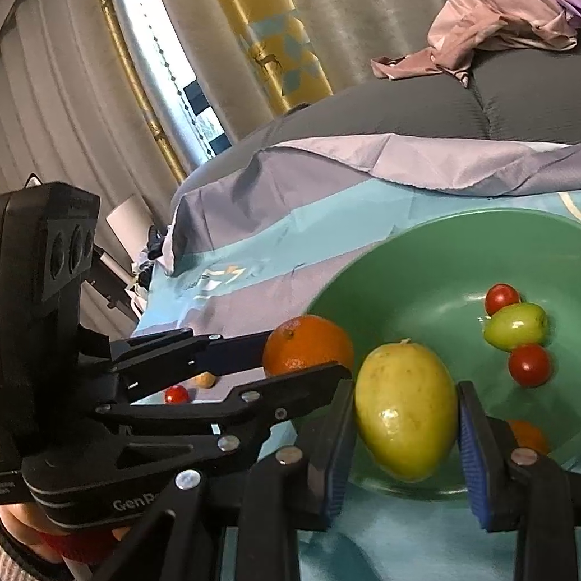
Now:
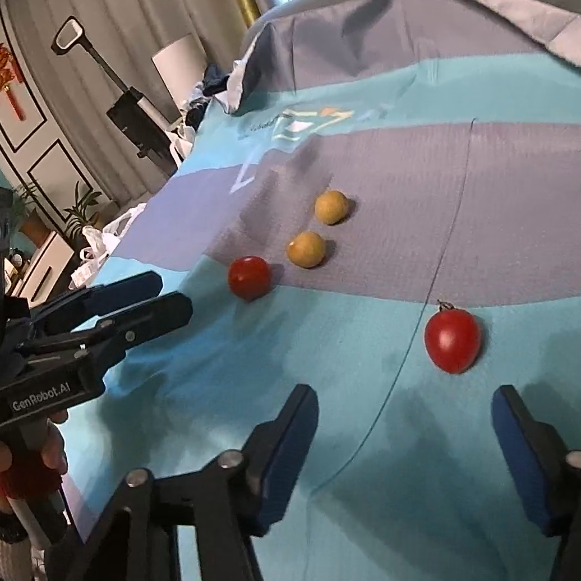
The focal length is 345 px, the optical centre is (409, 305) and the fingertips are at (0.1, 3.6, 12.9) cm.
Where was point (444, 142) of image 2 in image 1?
[278, 290]
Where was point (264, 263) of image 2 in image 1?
[184, 388]
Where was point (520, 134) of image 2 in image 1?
[321, 271]
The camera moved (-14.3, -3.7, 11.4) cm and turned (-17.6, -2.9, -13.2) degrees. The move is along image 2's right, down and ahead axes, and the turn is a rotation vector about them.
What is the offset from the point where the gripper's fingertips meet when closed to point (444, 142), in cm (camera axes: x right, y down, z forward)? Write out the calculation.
Match in image 1: (278, 290)
Lens distortion: too large to triangulate
Estimated depth ~ 25.7 cm
Right of the camera ~ 2.8 cm
Down from the camera ~ -13.2 cm
From the fingertips = (right, down, depth) - fingertips = (2.8, -13.2, 25.7) - (0.1, 3.6, 12.9) = (2.7, -16.8, 12.8) cm
Between the fingers? no
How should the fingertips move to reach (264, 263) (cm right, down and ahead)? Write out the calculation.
Match in image 1: (184, 388)
Lens distortion: too large to triangulate
Estimated depth ~ 23.1 cm
Right of the camera ~ -10.4 cm
Down from the camera ~ -3.0 cm
From the fingertips = (right, down, depth) - fingertips = (-10.4, -3.0, 23.1) - (0.1, 3.6, 12.9) = (-10.5, -6.6, 10.2) cm
Between the fingers? no
